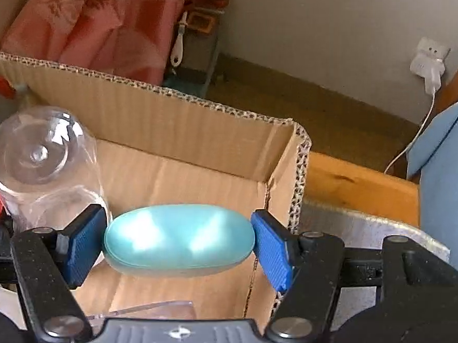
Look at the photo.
<question>From this photo, how wide is the teal oval case at pixel (x=180, y=239)? Answer in cm. Return JSON.</question>
<answer>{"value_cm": 2.4}</answer>
<question>The teal oval case at pixel (x=180, y=239): how long? Answer in cm. Return JSON.</question>
<answer>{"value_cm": 5.0}</answer>
